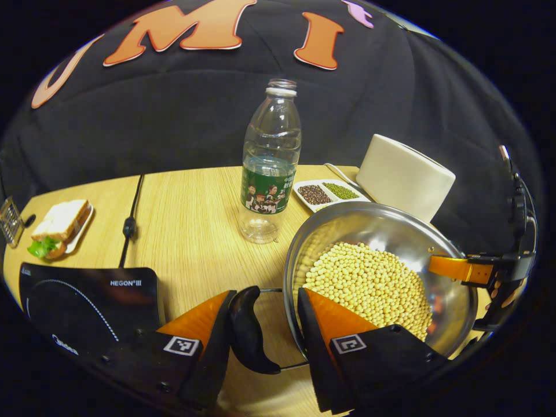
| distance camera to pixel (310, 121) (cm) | 49 |
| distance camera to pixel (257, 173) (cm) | 20 |
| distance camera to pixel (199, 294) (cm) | 19 |
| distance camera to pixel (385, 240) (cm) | 25 |
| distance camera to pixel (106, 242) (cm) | 20 |
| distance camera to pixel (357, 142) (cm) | 61 |
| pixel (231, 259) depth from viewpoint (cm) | 24 |
